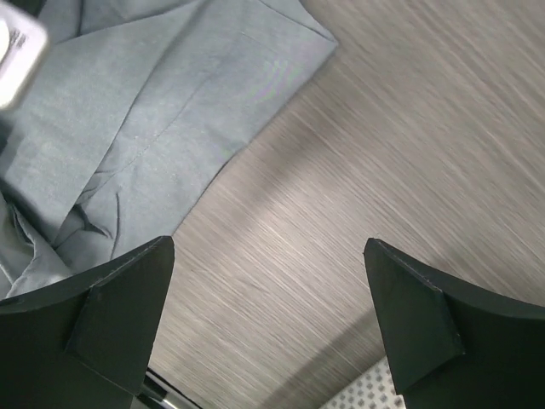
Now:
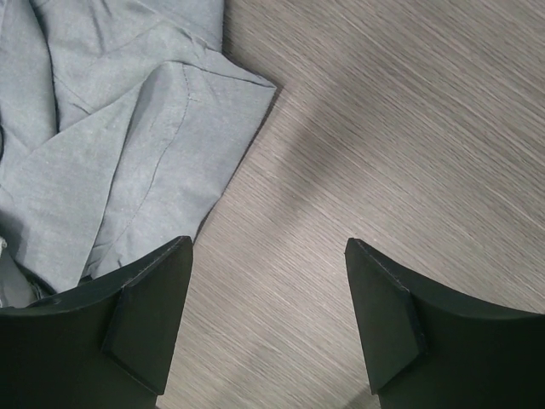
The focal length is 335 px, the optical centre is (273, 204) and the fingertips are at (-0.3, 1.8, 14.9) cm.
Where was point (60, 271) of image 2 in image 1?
[53, 192]
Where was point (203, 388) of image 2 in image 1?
[182, 330]
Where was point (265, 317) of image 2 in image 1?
[256, 253]
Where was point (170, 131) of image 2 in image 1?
[212, 64]
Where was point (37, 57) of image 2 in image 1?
out of view
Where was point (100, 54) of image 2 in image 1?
out of view
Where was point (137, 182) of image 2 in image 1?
[162, 111]
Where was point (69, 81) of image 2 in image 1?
out of view
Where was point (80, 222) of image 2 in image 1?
[86, 141]
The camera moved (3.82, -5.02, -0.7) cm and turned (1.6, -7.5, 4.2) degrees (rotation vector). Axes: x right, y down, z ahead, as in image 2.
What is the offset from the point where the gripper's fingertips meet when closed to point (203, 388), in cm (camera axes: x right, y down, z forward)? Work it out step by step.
Same point in image 1: (182, 330)
Lens distortion: small
Without the rotation = (182, 330) rotated by (-1.6, 7.5, -4.2) degrees = (237, 342)
Shift in y = 342 - 388 = -46 px
Pixels from centre = 342 - 204 = 138 px
Depth = (focal length * move down - pixels from centre * move ahead) / shift = (335 * (-5.02) - 138 * (-0.7)) / (-46) = (-1681.7 - (-96.6)) / (-46) = -1585.1 / (-46) = 34.5 cm
Right of the camera ≈ -7.2 cm
Down from the camera ≈ 19.2 cm
From the fingertips = (right, down, depth) - fingertips = (-7.2, 19.2, 34.5) - (-0.3, 1.8, 14.9) = (-6.9, 17.4, 19.6) cm
Would closing now pinch that exact spot? no
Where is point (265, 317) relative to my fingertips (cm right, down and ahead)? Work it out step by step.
Same point in image 1: (256, 253)
Lens distortion: small
Without the rotation = (256, 253) rotated by (-1.6, 7.5, -4.2) degrees = (304, 262)
Shift in y = 262 - 317 = -55 px
Pixels from centre = 262 - 204 = 58 px
Depth = (focal length * move down - pixels from centre * move ahead) / shift = (335 * (-5.02) - 58 * (-0.7)) / (-55) = (-1681.7 - (-40.6)) / (-55) = -1641.1 / (-55) = 29.8 cm
Right of the camera = (x - centre x) * depth / focal length = (265 - 273) * 29.8 / 335 = -0.7 cm
Down from the camera = (y - centre y) * depth / focal length = (317 - 204) * 29.8 / 335 = 10.1 cm
From the fingertips = (right, down, depth) - fingertips = (-0.7, 10.1, 29.8) - (-0.3, 1.8, 14.9) = (-0.4, 8.3, 14.9) cm
Would closing now pinch that exact spot? no
